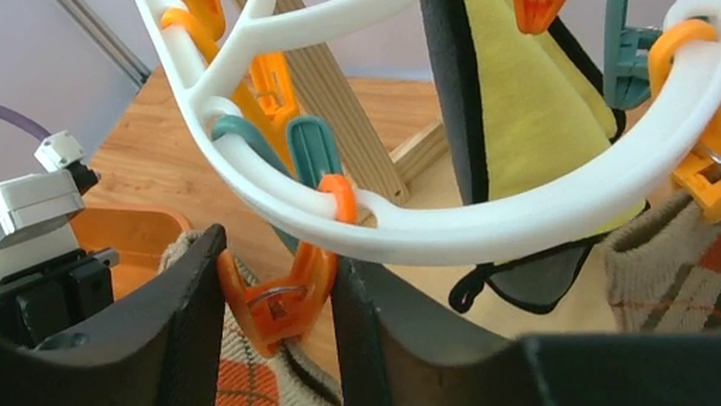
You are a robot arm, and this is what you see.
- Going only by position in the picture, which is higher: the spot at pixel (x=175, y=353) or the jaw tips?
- The jaw tips
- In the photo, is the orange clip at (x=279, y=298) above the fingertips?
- No
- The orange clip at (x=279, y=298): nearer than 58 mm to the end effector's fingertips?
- Yes
